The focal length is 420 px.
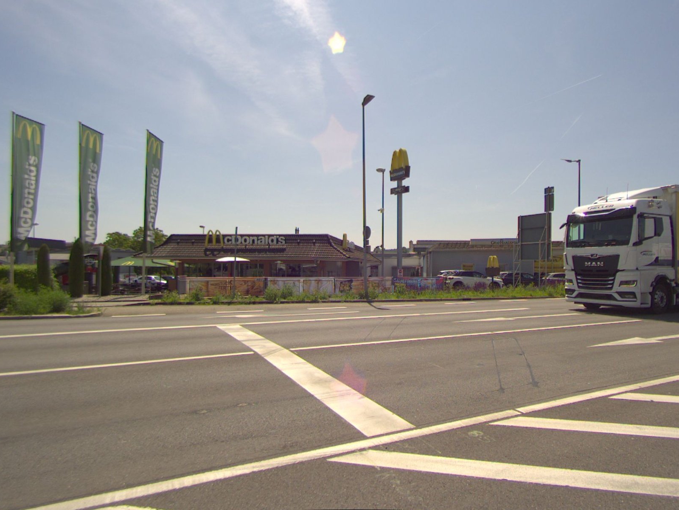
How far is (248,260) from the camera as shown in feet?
100

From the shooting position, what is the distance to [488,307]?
50.4ft

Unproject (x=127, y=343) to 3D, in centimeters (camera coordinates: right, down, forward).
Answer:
(-401, 161, 809)

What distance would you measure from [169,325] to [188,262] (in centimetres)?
2397

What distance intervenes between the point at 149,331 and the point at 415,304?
34.2 ft

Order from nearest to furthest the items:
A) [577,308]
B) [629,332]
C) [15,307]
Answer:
[629,332]
[15,307]
[577,308]

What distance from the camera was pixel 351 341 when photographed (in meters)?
8.07

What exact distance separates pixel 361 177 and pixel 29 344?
46.1ft

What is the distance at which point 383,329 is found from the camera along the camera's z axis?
9.51 m

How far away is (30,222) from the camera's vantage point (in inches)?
910

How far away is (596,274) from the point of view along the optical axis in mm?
13320

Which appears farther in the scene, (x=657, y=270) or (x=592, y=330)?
(x=657, y=270)

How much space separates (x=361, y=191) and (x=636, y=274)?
36.5 ft

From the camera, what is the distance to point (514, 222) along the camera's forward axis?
78.5 feet

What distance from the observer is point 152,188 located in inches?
995

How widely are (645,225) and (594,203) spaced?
2.05 m

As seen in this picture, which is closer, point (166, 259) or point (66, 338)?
point (66, 338)

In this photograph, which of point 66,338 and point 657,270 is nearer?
point 66,338

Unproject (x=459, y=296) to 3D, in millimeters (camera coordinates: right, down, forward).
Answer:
(5609, 1842, 19276)

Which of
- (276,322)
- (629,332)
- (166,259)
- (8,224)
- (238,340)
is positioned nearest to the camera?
(238,340)

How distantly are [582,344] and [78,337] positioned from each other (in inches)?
398

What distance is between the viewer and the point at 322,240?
103 ft

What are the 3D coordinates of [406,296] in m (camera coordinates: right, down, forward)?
(3.03, 1.79, 18.66)
